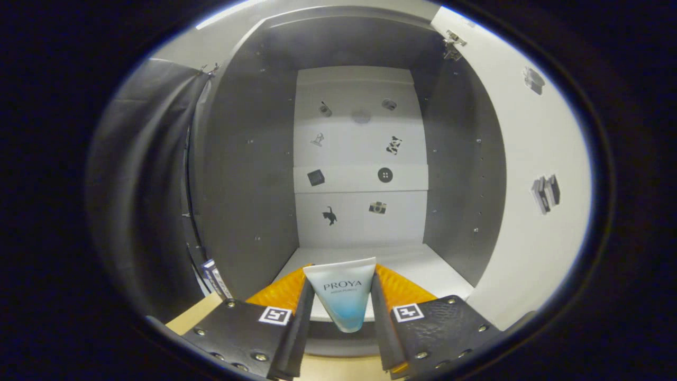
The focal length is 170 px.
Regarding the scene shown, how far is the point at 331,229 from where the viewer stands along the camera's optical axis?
17.72 inches

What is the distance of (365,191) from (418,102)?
1.156 ft

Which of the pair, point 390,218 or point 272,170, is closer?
point 272,170

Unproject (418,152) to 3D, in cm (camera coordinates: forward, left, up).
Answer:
(42.6, -20.7, 14.1)

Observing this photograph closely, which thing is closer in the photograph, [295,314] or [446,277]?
[295,314]

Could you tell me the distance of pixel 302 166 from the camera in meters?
0.44

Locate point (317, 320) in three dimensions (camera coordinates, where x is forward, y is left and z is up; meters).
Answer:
(0.185, 0.036, -0.203)

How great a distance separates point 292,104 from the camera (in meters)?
0.40

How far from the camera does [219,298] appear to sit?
1.616ft

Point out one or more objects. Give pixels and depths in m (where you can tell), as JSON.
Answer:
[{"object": "cosmetic tube", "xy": [343, 296]}, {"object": "cabinet floor", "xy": [423, 265], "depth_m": 0.321}]

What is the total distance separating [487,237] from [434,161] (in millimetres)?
261

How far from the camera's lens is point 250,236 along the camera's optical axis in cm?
22.8

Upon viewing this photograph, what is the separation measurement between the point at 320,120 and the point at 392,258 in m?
0.44

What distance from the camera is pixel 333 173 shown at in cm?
43.5

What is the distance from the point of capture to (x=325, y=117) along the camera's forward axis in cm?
42.4

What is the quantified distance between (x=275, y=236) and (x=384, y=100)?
488 millimetres

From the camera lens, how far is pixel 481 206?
0.723 feet

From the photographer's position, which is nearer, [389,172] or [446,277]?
[446,277]
